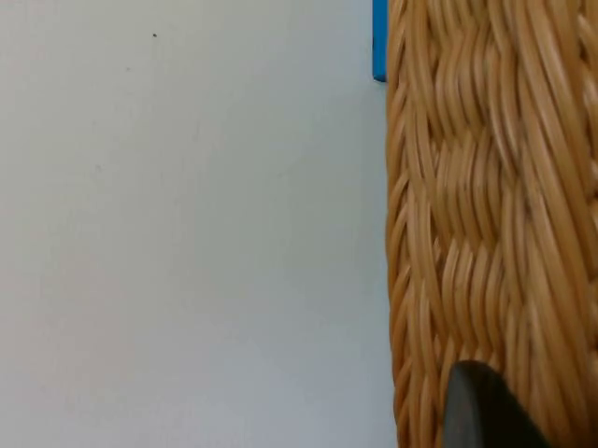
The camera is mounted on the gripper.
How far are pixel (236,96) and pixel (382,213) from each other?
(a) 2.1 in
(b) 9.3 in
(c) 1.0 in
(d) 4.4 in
(d) 4.4 in
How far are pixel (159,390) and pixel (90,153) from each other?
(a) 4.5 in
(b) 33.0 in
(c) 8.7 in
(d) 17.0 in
(a) 4.5 in
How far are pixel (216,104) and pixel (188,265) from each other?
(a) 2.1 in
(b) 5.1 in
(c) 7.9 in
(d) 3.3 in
(d) 3.3 in
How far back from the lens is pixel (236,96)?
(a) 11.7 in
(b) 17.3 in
(a) 11.7 in
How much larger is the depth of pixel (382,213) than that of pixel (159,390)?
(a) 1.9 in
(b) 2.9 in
(b) 2.9 in
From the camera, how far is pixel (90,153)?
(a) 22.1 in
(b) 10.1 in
(b) 10.1 in
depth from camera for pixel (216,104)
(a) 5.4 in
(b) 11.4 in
(b) 11.4 in
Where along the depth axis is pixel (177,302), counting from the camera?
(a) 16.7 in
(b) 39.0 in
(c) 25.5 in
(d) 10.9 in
(d) 10.9 in
